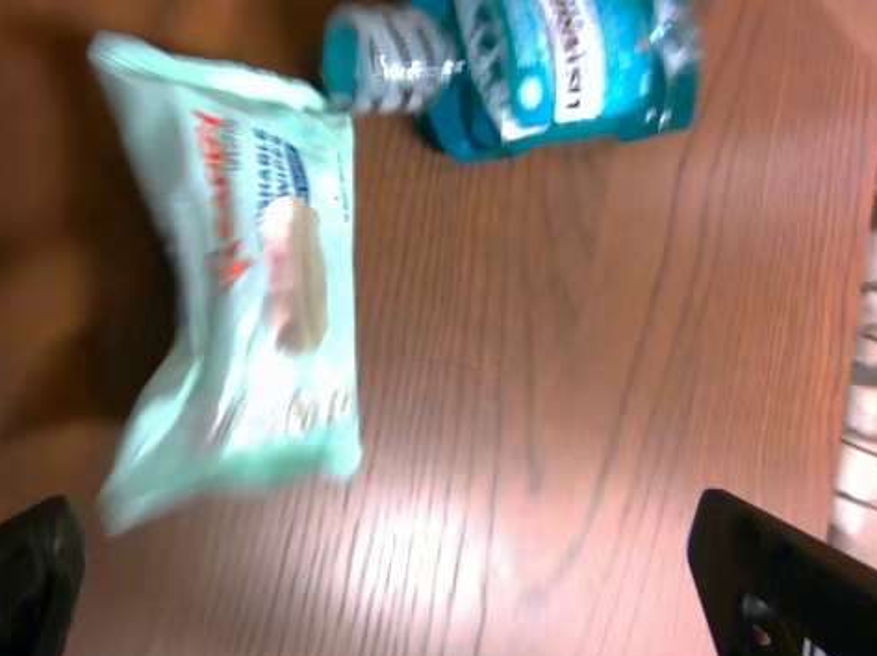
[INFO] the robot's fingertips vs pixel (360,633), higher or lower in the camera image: higher
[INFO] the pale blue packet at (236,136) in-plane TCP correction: 1 inch left, then 2 inches up
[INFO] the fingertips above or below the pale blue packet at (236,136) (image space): below
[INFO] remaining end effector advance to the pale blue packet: 3 inches
